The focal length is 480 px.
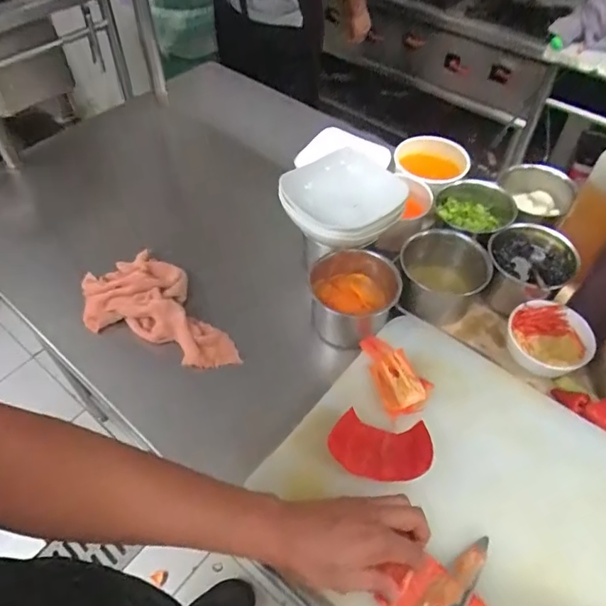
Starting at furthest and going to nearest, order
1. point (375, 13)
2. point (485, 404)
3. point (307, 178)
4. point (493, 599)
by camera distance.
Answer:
point (375, 13) > point (307, 178) > point (485, 404) > point (493, 599)

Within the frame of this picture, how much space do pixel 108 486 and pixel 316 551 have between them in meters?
0.185

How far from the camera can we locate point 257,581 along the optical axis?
4.123 feet

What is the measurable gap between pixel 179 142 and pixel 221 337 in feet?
2.011

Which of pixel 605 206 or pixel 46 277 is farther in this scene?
pixel 46 277

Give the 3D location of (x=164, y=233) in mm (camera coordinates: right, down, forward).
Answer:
(-371, -188, 1302)

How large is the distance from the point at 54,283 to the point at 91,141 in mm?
362

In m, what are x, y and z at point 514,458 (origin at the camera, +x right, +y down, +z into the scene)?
(0.241, 0.177, 0.553)

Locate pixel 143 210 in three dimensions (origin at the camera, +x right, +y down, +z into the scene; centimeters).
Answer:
(-40.3, -23.4, 122.5)

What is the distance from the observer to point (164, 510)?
39.0 cm

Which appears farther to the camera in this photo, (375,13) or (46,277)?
(375,13)

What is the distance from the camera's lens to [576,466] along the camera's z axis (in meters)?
0.537

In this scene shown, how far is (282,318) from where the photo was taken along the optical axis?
30.35 inches

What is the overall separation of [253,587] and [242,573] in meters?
0.044

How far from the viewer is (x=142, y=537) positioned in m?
0.387

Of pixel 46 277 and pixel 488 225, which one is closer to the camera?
pixel 488 225

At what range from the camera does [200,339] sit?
654 mm

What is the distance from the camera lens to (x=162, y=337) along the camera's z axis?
660mm

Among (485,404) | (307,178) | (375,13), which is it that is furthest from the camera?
(375,13)

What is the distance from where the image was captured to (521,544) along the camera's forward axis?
1.650 feet

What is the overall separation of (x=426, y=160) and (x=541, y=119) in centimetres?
74.1

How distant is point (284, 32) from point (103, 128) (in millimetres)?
744

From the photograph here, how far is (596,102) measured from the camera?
4.303 ft
